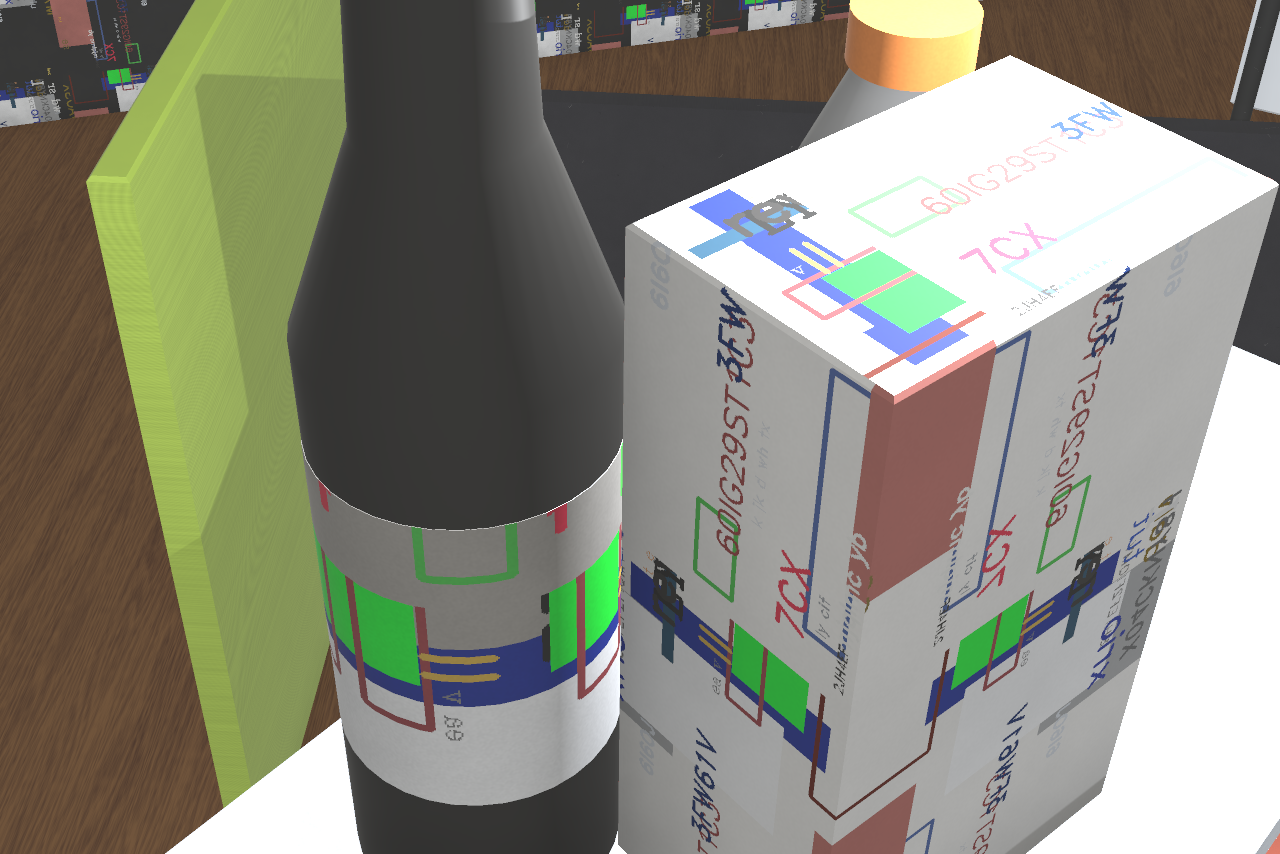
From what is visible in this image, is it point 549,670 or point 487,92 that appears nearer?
point 487,92

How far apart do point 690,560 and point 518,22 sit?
102 millimetres

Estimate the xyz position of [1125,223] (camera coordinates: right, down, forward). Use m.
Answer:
(0.080, -0.033, 0.282)

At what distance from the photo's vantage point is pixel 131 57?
11.397ft

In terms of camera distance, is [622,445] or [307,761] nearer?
[622,445]

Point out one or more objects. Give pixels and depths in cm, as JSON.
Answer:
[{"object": "box", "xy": [913, 468], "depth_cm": 25.9}]

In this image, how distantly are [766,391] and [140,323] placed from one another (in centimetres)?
139.7

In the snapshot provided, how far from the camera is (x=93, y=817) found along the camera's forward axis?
215.6 cm

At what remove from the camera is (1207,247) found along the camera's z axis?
0.287 meters

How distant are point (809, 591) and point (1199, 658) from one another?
0.191 meters

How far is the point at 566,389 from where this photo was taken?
287 mm

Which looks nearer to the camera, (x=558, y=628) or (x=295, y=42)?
(x=558, y=628)

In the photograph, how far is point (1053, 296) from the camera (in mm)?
265

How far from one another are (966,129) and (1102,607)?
101mm

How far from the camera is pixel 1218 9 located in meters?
3.989

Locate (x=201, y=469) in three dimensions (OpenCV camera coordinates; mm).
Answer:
(-444, 43, 1736)

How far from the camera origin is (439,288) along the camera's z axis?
0.273 meters

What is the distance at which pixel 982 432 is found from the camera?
267 mm
